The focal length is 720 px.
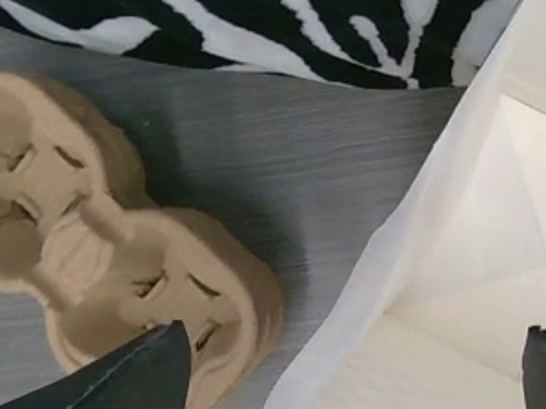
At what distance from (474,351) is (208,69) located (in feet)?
0.779

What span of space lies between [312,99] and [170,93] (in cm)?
9.1

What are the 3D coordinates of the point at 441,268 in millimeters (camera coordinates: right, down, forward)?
(101, 38, 419)

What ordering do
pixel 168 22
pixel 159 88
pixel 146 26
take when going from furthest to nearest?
pixel 159 88
pixel 146 26
pixel 168 22

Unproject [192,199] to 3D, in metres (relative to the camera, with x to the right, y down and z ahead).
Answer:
(-0.050, -0.003, 0.461)

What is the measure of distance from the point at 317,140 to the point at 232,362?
150 mm

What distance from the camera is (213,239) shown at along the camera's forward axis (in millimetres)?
372

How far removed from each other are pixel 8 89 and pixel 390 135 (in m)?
0.210

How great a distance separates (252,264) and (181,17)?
0.128m

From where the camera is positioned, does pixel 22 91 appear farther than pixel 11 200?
No

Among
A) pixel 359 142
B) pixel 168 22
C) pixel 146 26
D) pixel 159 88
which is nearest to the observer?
pixel 168 22

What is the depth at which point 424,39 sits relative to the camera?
32.1 cm

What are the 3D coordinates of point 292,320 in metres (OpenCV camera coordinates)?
(0.012, 0.073, 0.445)

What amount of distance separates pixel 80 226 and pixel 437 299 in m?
0.205

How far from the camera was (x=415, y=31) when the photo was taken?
1.032 ft

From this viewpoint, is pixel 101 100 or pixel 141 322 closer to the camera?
pixel 141 322

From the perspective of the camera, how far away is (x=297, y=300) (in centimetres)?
44.4

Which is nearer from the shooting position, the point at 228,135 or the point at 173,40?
the point at 173,40

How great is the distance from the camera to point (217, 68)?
42.8cm

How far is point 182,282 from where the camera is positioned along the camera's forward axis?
0.411 m

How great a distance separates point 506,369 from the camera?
0.408 meters

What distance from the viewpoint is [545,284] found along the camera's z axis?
0.404 meters

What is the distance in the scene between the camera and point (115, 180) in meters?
0.387
